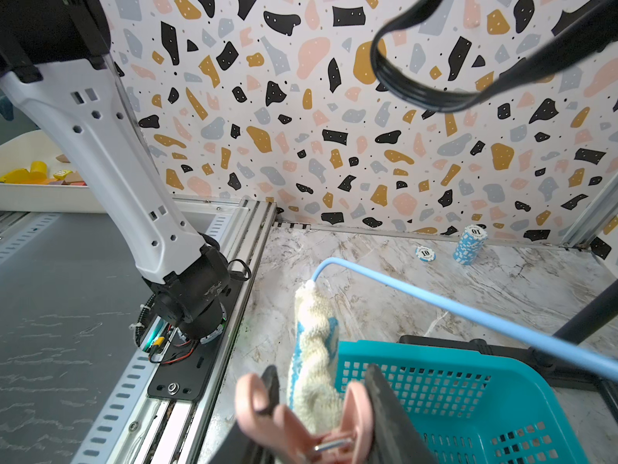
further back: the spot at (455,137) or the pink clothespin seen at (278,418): the spot at (455,137)
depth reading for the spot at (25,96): 199mm
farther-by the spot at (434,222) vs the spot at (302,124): 97mm
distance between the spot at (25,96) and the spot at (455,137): 590mm
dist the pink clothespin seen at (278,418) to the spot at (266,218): 556mm
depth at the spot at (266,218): 614mm
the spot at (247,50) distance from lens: 465mm
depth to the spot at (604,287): 475mm
